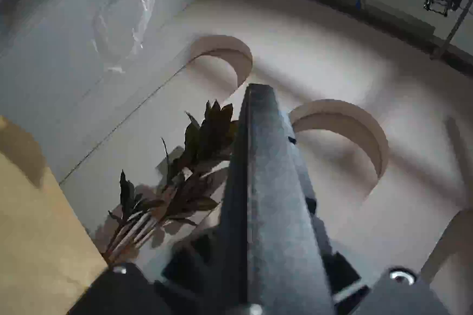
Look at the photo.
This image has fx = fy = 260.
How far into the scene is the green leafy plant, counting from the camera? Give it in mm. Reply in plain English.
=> About 1723 millimetres.
